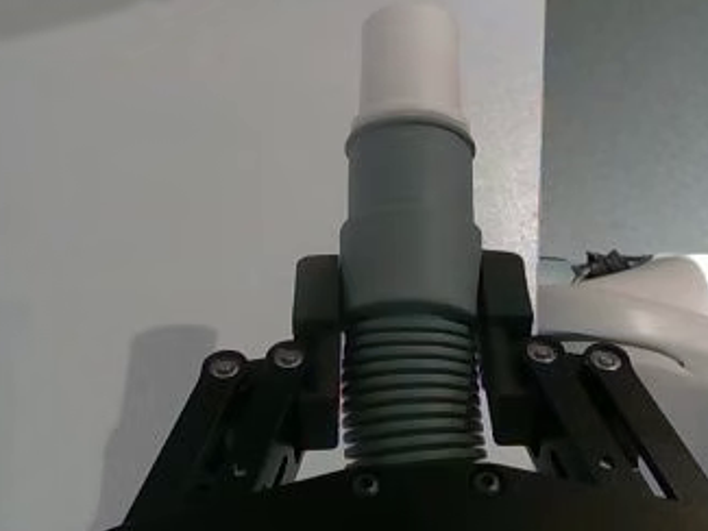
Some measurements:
Question: As seen in the photo, which lies farther from the camera: the point at (x=689, y=146) or the point at (x=478, y=344)?
Answer: The point at (x=689, y=146), by depth.

Question: At what distance from the camera does the point at (x=255, y=249) appear (millimetres)? No need to be exact.
Answer: Roughly 277 mm.

Question: whats closer to the camera the point at (x=532, y=401) or the point at (x=685, y=179)
Answer: The point at (x=532, y=401) sits closer.

